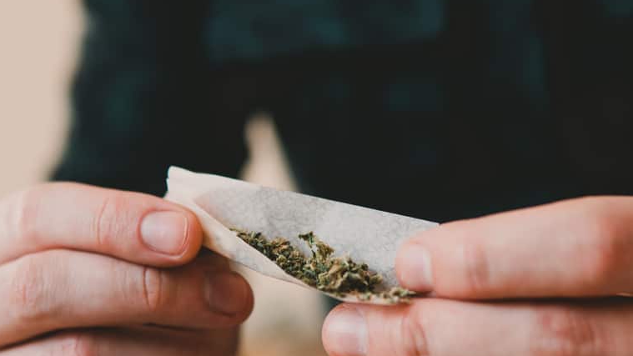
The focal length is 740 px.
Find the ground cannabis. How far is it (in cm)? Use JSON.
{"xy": [324, 268], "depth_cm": 16.4}
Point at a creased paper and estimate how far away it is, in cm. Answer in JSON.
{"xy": [288, 224], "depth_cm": 17.4}
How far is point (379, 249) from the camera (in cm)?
16.8
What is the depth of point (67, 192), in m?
0.176
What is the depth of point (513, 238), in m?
0.141
